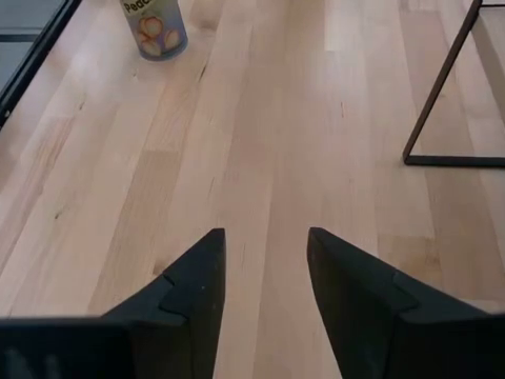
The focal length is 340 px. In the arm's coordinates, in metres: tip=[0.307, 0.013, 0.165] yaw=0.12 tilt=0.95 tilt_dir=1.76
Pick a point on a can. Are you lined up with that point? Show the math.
Can: pixel (168, 33)
Where the gripper would land if it went straight down: (277, 343)
Offset right in the image ≈ -0.110 m
Offset up in the image ≈ 0.343 m
Image right, in the arm's axes = (cos(yaw), sin(yaw)) = (cos(0.12), sin(0.12)) = (0.993, 0.120)
Image up, in the arm's axes = (-sin(yaw), cos(yaw)) = (-0.120, 0.993)
Move = offset right × image right + offset up × image up = -0.110 × (0.993, 0.120) + 0.343 × (-0.120, 0.993) = (-0.150, 0.327) m
New position = tip + move = (0.307, 0.013) + (-0.150, 0.327) = (0.157, 0.340) m
Length of the move = √((-0.150)² + 0.327²) = 0.360 m
Lined up (within 0.02 m)? 0.360 ≥ 0.02, so no
